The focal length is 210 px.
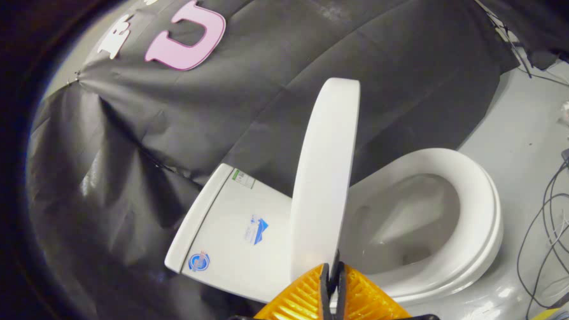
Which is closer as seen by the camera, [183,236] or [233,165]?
[183,236]

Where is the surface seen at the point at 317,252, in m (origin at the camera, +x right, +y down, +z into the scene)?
(0.019, 0.069, 0.123)

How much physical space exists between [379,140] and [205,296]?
0.79 metres

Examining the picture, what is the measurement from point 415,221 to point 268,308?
445 millimetres

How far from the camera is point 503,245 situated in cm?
28.1

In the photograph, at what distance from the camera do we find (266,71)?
629 millimetres

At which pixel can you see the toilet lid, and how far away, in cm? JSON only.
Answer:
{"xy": [327, 178], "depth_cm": 12.4}

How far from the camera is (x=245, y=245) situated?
43.3 centimetres

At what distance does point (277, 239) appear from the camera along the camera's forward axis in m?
0.48

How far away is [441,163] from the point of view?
0.908 feet

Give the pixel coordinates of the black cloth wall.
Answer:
(115, 160)

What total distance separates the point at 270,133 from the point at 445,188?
0.57 meters

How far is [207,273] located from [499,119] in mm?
1197

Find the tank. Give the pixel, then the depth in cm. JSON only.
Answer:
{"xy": [230, 235], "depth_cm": 43.0}

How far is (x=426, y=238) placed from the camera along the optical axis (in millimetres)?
372

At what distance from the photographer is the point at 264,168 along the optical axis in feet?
2.59

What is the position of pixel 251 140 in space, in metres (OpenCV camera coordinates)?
(-0.119, -0.082, 0.743)

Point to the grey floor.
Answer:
(517, 133)

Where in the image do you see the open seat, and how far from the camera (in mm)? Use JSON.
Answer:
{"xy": [465, 204], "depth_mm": 201}

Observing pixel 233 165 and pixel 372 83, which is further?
pixel 233 165

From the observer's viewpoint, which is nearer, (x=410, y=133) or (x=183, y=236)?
(x=183, y=236)

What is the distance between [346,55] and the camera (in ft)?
1.86
